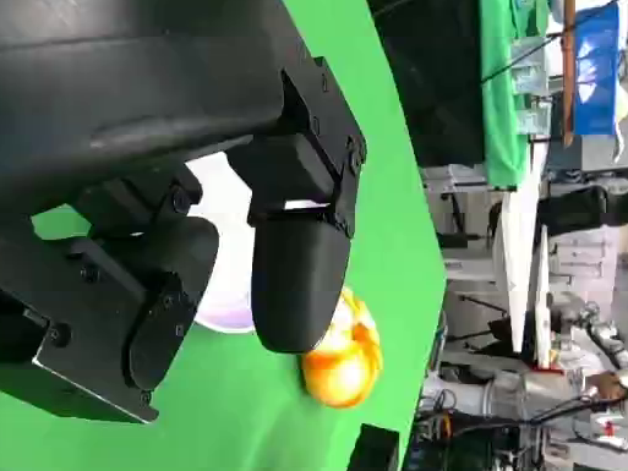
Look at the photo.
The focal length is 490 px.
Which is nearer in depth, the spot at (496, 327) or the plate near (216, 203)?
The plate near (216, 203).
Which is nearer in depth, the spot at (621, 461) or the spot at (315, 40)?
The spot at (315, 40).
Which is nearer in depth, the spot at (440, 63) or the spot at (381, 415)?
The spot at (381, 415).
the depth at the spot at (356, 29), in centimeters? A rough figure will do. Say it as you would aloud.
Fifty-one centimetres.
What's the z-distance of the spot at (349, 14) from the camera, in centimeters? A rough figure will do. Say it as you would aloud.
Fifty centimetres.
